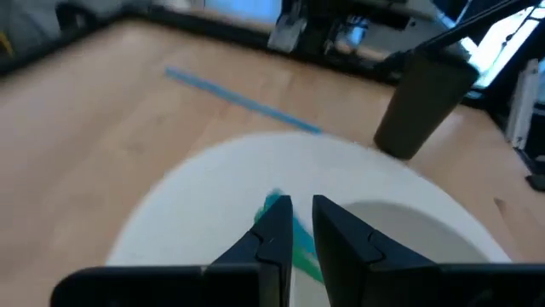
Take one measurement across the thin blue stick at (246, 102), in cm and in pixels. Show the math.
Actual size ~ 25.8 cm
Edges: (165, 69), (320, 133)
Size in the image = sqrt((320 - 165)**2 + (133 - 69)**2) = 168 px
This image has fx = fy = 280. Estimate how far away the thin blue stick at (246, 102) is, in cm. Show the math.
Depth = focal length * actual size / size in the image = 280 * 25.8 / 168 = 43.0 cm
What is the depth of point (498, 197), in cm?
34.5
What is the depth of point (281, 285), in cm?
6.0
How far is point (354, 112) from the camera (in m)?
0.432
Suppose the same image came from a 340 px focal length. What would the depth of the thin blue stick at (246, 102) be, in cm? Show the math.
Depth = focal length * actual size / size in the image = 340 * 25.8 / 168 = 52.2 cm
